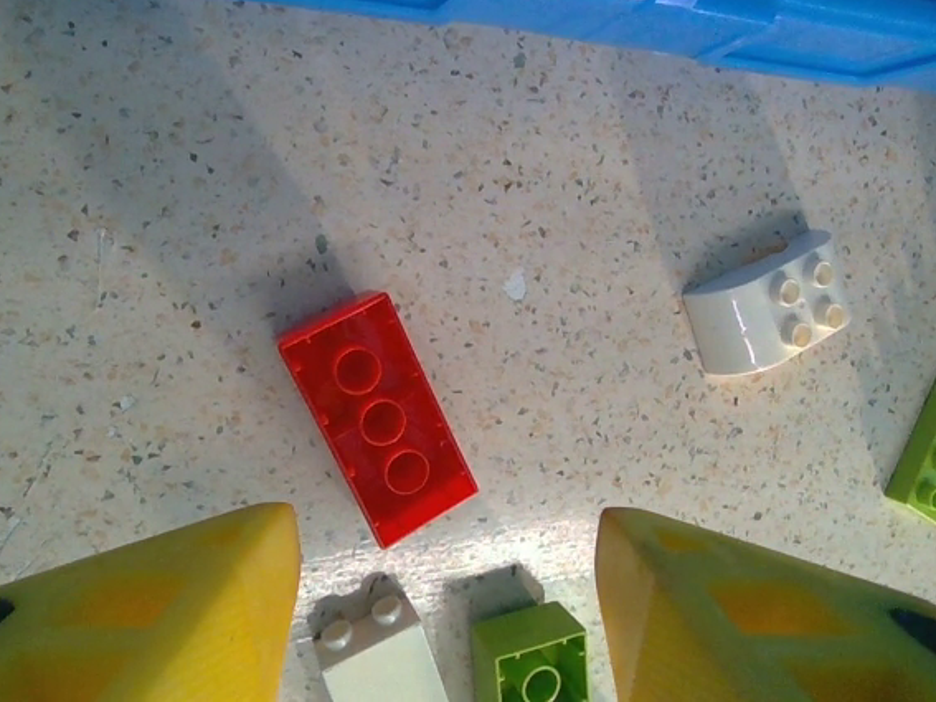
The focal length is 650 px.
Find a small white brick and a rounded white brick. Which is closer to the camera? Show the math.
Small white brick: pixel (380, 653), depth ≈ 18.5 cm
Rounded white brick: pixel (765, 306), depth ≈ 21.5 cm
Comparison: 18.5 < 21.5
Answer: small white brick
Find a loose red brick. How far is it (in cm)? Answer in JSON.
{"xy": [378, 418], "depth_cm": 17.4}
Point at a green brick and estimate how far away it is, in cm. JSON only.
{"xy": [530, 661], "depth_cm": 19.7}
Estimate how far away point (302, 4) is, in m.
0.158
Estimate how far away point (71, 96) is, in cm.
16.3
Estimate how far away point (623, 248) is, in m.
0.219
